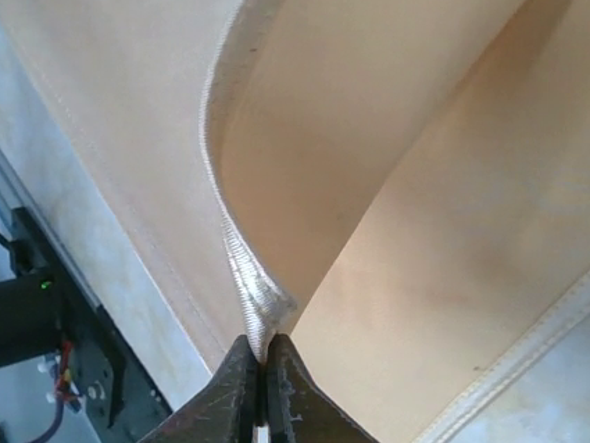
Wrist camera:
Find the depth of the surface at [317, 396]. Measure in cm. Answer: Somewhere near 10.1 centimetres.
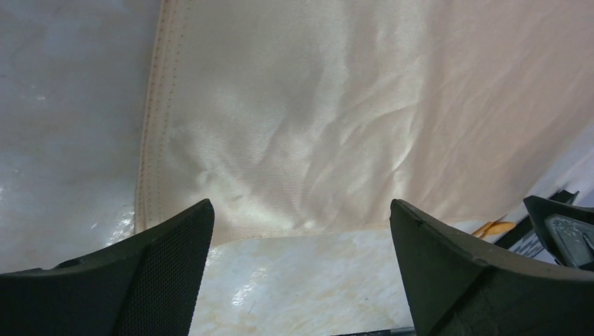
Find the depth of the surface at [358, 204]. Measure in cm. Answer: Somewhere near 24.4 centimetres.
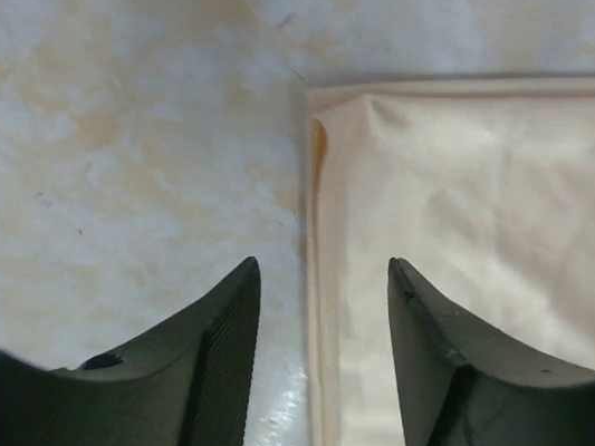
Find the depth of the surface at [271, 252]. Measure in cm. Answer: Somewhere near 20.3 centimetres.
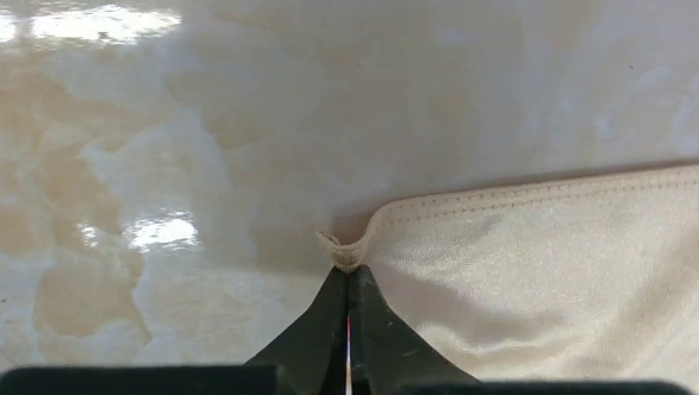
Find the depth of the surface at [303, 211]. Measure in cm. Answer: Somewhere near 13.9 centimetres.
